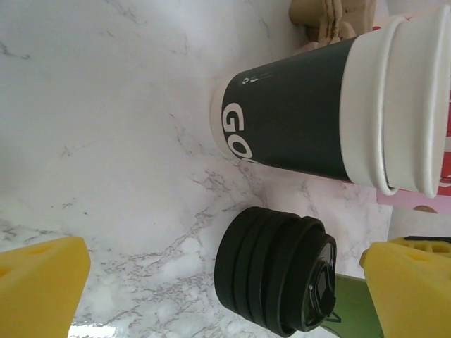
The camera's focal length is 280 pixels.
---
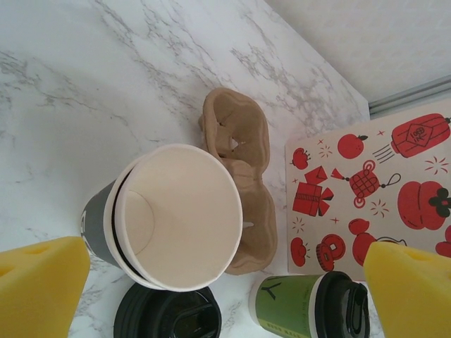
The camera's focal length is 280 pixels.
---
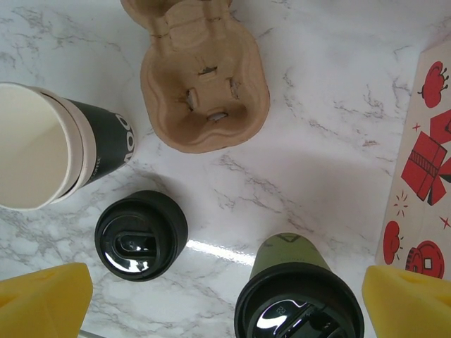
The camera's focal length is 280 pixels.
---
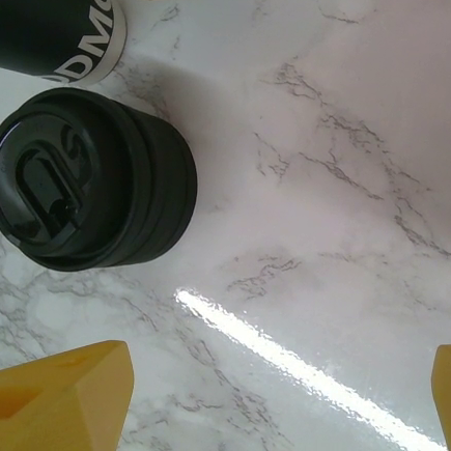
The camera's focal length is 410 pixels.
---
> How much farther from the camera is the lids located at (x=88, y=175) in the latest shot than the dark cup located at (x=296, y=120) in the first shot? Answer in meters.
0.036 m
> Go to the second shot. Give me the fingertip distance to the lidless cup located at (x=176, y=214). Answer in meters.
0.152 m
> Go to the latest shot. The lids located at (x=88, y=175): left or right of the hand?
Left
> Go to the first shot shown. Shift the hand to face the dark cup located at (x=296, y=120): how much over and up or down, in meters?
Right 0.034 m, then up 0.025 m
